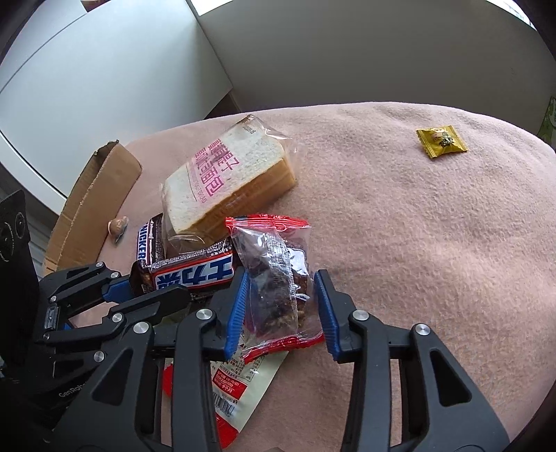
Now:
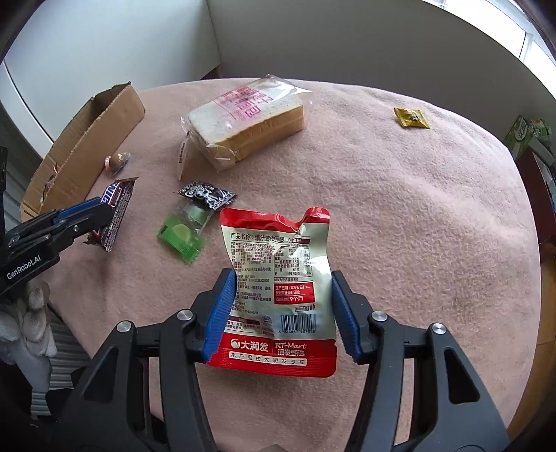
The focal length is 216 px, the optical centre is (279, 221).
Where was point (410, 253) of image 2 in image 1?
hidden
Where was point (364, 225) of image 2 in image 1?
hidden
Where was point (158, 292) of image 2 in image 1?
hidden
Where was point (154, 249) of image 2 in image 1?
hidden
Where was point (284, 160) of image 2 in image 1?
hidden
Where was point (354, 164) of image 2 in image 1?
[359, 239]
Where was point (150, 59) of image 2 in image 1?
[152, 99]
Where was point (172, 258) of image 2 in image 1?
hidden
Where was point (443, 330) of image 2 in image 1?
on the gripper
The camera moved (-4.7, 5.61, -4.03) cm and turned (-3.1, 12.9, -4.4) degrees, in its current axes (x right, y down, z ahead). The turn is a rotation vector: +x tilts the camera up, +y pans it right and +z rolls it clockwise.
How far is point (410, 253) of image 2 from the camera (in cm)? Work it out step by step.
In image 1: hidden, so can't triangulate
Depth ≈ 13.9 cm
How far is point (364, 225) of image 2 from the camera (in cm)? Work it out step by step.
In image 1: hidden, so can't triangulate
Depth ≈ 15.3 cm
